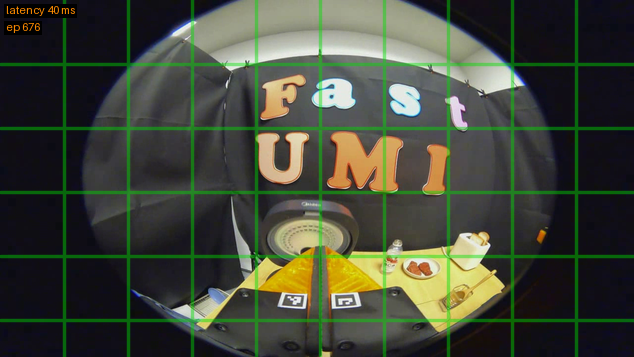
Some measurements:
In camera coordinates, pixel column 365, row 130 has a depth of 71.1 cm.
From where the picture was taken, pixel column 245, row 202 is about 96.8 cm away.
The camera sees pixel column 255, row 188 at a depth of 94.3 cm.
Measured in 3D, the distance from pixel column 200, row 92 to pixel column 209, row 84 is 12.2 cm.
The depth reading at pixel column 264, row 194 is 89.8 cm.
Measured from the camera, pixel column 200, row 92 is 59.5 cm away.
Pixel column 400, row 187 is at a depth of 71.4 cm.
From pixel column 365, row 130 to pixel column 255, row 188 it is 74.3 cm.
